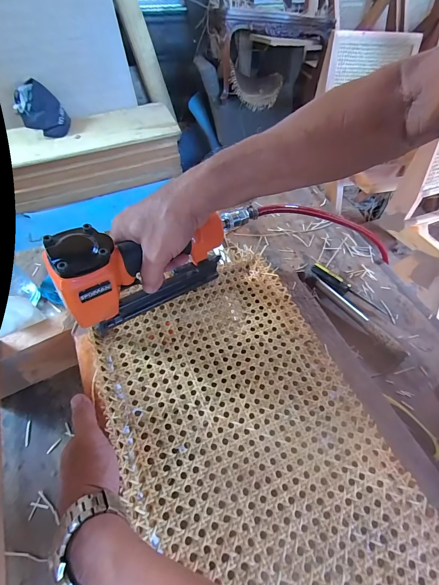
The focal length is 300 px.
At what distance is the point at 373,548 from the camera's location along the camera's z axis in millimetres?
301

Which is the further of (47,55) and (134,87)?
(134,87)

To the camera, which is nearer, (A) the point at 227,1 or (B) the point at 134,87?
(A) the point at 227,1

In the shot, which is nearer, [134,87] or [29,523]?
[29,523]

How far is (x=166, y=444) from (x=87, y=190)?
1.716 meters

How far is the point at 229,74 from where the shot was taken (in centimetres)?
161.9

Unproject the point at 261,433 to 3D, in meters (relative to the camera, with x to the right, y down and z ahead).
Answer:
(0.050, 0.168, 0.356)

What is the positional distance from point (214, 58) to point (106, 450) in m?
2.140

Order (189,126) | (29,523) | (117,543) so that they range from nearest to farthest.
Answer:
(117,543) < (29,523) < (189,126)

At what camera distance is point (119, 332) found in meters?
0.415

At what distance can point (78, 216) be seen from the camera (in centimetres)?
168.1

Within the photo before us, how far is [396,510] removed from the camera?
315mm

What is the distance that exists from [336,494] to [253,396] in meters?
0.134

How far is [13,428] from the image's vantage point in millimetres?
454

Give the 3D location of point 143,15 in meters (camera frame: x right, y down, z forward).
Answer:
(-0.395, -1.438, 1.542)

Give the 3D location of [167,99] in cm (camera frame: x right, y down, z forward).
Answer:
(-33.5, -123.7, 190.5)

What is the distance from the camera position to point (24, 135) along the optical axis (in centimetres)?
157.8

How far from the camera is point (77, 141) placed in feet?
5.093

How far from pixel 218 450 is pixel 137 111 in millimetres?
1900

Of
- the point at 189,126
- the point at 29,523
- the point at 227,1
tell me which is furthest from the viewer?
the point at 189,126

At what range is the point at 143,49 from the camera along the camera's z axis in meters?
1.655

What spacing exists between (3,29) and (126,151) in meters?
0.719

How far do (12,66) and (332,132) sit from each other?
1971 mm
